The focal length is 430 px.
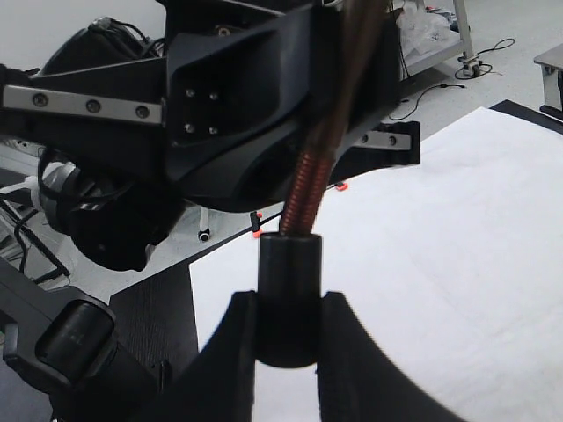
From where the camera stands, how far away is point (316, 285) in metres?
0.115

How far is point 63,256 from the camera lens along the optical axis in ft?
9.387

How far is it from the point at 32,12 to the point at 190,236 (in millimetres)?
1693

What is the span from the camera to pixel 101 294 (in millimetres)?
2287

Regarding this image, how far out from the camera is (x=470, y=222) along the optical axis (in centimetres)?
56.3

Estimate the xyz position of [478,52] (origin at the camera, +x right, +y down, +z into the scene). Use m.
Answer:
(1.077, -0.790, 2.441)

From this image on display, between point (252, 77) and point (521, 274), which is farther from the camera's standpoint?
point (521, 274)

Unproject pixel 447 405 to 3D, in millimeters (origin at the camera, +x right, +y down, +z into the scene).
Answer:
(147, 194, 398)

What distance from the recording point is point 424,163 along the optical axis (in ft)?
2.314

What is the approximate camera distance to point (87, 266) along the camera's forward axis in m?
2.609

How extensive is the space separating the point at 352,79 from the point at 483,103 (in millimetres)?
2165

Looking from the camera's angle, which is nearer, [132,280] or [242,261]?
[242,261]

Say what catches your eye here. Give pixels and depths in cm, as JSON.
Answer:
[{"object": "held sleeve", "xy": [288, 281], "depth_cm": 11.2}]

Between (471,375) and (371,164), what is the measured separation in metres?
0.316

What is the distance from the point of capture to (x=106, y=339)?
49.1 centimetres

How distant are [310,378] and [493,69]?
2.182 m

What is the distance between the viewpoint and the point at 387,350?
469 millimetres

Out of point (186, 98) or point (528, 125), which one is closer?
point (186, 98)
